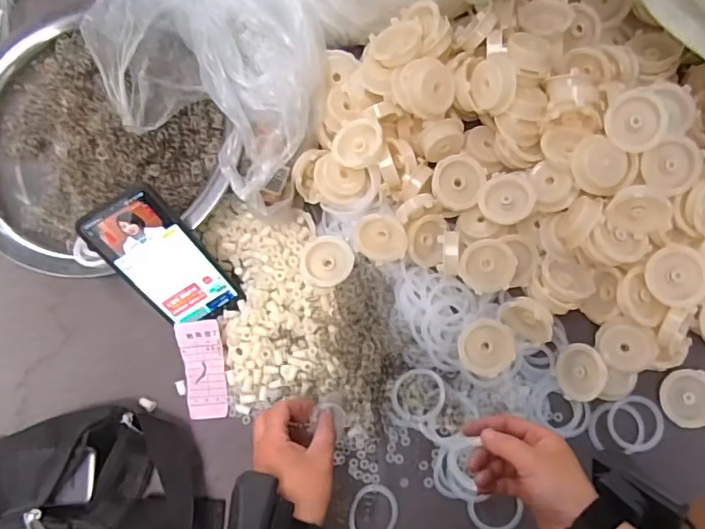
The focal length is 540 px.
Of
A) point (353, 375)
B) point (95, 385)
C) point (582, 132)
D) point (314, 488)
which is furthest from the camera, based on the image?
point (95, 385)

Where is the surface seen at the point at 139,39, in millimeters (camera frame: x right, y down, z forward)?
(-198, -213, 537)

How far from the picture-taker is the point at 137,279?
557 millimetres

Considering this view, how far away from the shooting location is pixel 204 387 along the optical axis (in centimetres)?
59.0

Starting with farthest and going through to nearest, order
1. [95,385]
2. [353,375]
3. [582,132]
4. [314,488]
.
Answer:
[95,385], [353,375], [582,132], [314,488]

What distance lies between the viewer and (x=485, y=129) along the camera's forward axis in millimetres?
556

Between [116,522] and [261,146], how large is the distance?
0.403 meters

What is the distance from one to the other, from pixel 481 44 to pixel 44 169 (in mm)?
501

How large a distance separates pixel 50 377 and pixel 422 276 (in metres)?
0.420

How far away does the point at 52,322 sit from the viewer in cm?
63.3

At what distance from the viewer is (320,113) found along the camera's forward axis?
567mm

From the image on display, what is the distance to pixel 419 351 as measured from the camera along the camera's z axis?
54.1cm

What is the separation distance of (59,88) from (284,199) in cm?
27.5

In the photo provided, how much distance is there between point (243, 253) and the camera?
606 mm

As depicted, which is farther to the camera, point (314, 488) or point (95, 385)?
point (95, 385)

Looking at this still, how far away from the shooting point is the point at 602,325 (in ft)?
1.646

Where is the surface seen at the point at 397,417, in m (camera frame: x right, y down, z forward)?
(0.048, 0.154, 0.544)

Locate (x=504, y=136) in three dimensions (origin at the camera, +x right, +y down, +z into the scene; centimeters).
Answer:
(15.3, -12.8, 52.8)

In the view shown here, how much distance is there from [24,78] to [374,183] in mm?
411

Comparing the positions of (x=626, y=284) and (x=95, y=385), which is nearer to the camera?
(x=626, y=284)

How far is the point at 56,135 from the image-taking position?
0.651 meters

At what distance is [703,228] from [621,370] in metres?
0.149

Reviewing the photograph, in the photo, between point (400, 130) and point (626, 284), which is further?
point (400, 130)
